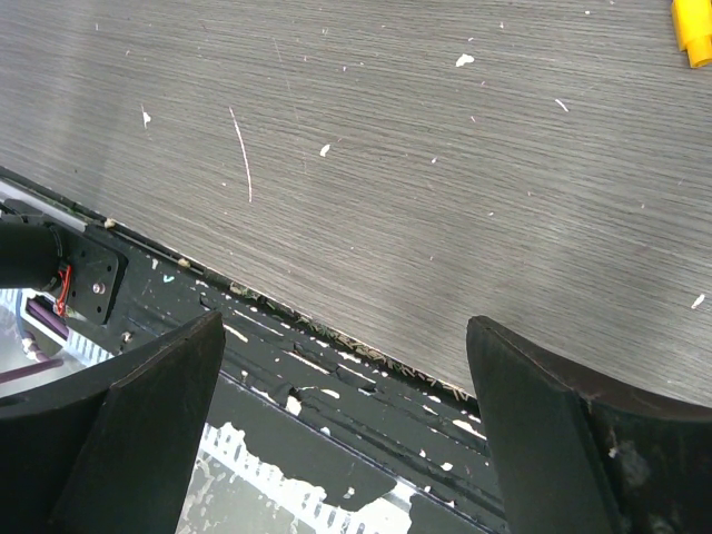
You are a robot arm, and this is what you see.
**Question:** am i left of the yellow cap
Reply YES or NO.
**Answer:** YES

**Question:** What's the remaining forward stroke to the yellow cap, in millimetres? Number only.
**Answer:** 138

